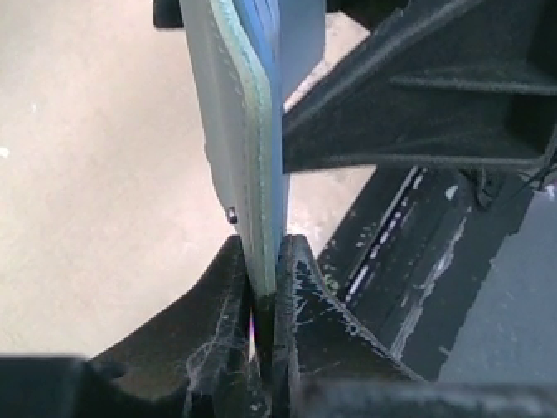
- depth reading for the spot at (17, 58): 17.8 in
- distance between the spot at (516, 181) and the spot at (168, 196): 14.8 in
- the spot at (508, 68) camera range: 6.5 in
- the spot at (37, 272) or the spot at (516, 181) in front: the spot at (37, 272)
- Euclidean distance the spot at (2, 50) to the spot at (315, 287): 16.3 in
